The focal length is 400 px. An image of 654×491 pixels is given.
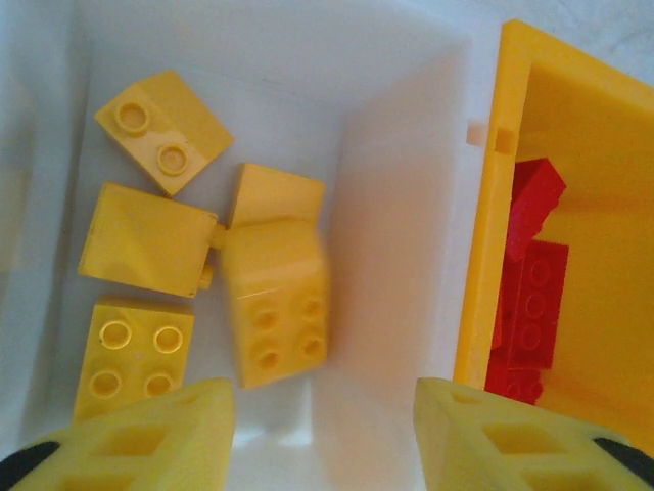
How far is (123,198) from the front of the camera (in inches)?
5.13

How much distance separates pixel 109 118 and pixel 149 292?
0.206ft

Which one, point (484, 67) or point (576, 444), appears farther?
point (484, 67)

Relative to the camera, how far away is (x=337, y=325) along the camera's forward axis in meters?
0.16

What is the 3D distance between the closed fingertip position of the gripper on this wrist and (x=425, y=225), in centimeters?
5.7

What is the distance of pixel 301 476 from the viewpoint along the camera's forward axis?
0.15 meters

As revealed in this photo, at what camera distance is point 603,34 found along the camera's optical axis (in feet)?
0.78

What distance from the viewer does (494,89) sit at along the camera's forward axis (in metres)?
0.11

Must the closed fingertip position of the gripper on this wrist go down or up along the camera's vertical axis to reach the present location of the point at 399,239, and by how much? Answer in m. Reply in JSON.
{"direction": "up", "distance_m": 0.037}

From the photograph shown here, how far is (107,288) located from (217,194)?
0.05 meters

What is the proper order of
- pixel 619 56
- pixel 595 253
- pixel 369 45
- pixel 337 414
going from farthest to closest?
pixel 619 56 > pixel 595 253 > pixel 337 414 > pixel 369 45

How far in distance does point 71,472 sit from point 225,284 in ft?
0.29

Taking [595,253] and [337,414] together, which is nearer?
[337,414]

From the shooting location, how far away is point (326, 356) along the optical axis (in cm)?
16.7

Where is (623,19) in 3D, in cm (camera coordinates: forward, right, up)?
(24.4, 18.6, 13.9)

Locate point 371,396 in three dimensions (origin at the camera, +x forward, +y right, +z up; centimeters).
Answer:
(13.3, 1.7, -5.0)

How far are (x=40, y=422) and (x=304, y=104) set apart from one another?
0.15 m

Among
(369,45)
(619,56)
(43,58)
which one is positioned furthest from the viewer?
(619,56)

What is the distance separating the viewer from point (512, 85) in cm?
11.2

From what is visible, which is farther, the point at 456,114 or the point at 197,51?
the point at 197,51

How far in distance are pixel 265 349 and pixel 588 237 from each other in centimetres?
16.2

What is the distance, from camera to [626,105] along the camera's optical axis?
13.3cm

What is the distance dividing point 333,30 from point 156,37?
0.187 feet

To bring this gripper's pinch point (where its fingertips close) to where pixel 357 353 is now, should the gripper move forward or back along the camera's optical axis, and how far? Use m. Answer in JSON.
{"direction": "forward", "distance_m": 0.052}

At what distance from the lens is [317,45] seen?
4.72 inches

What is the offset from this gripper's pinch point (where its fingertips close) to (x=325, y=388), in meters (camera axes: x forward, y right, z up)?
(0.072, 0.001, -0.023)

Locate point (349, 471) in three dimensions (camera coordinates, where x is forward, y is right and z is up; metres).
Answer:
(0.140, 0.010, -0.079)
